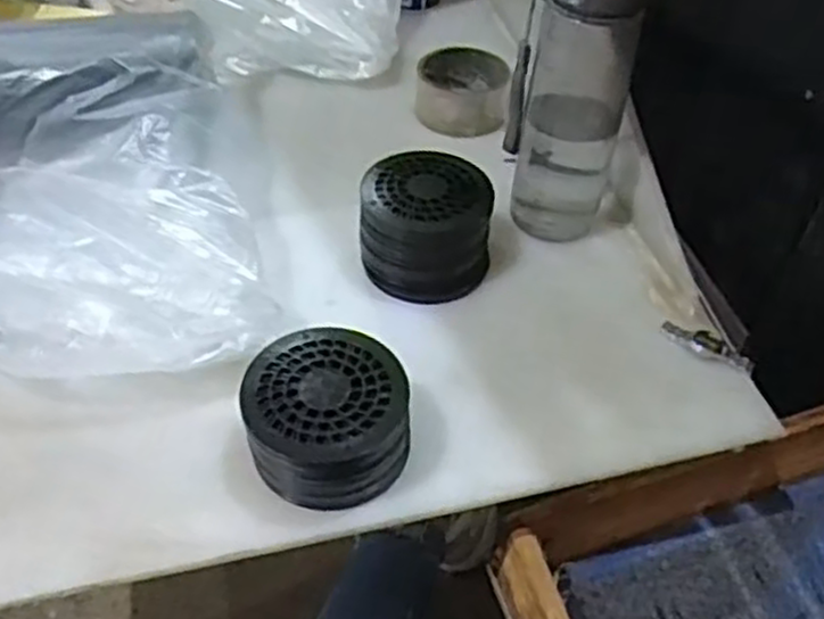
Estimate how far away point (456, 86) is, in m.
0.769
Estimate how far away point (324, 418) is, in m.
0.487
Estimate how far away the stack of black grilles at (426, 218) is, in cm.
64.3
